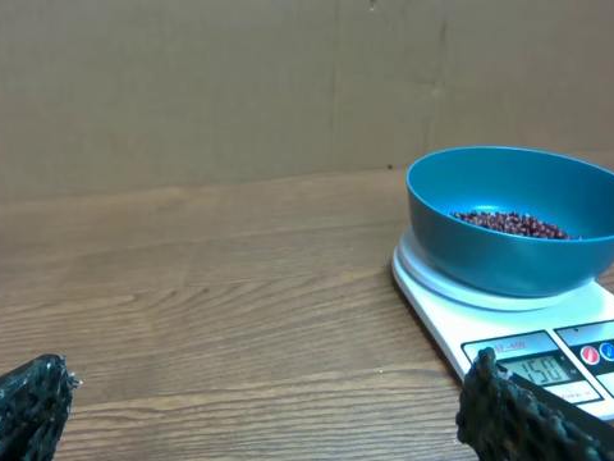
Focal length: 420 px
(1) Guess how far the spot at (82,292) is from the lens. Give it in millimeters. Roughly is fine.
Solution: ~384 millimeters
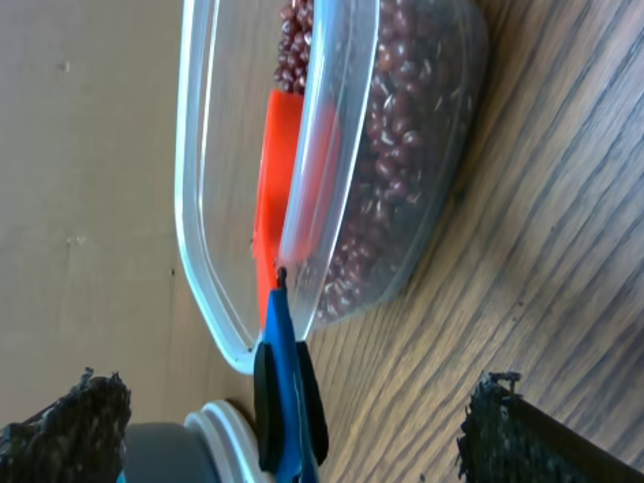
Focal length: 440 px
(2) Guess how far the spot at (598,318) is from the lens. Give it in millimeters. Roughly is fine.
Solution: ~127 millimeters
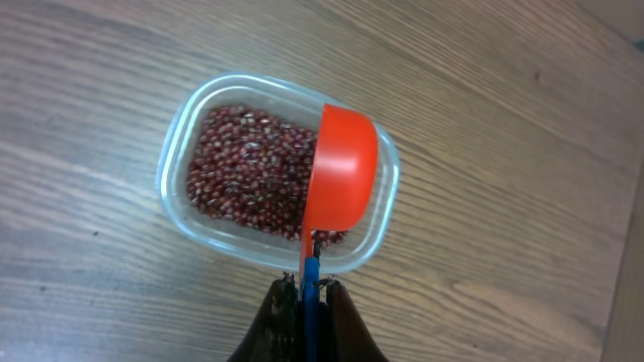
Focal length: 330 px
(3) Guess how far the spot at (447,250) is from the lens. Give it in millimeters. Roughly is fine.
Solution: ~345 millimeters
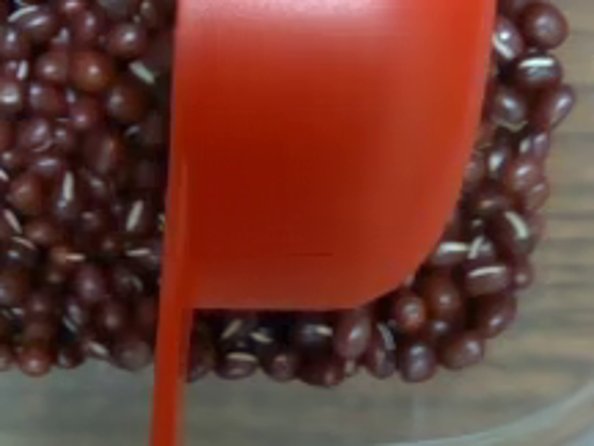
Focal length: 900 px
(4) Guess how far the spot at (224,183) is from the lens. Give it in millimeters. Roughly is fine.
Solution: ~95 millimeters
